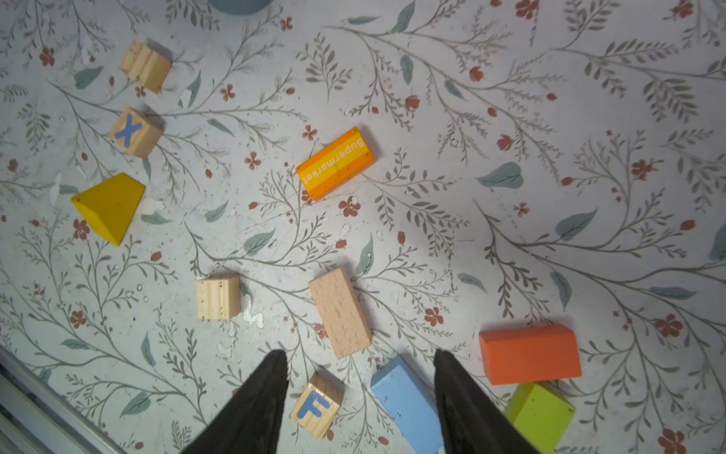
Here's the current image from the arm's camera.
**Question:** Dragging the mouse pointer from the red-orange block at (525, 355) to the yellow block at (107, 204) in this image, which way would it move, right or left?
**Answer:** left

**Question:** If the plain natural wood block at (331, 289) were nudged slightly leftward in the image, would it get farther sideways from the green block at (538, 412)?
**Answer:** yes

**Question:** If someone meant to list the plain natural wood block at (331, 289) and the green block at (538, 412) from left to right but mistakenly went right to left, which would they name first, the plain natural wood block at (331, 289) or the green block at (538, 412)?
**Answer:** the green block

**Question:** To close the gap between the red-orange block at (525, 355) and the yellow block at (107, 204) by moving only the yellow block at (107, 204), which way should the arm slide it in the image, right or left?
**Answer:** right

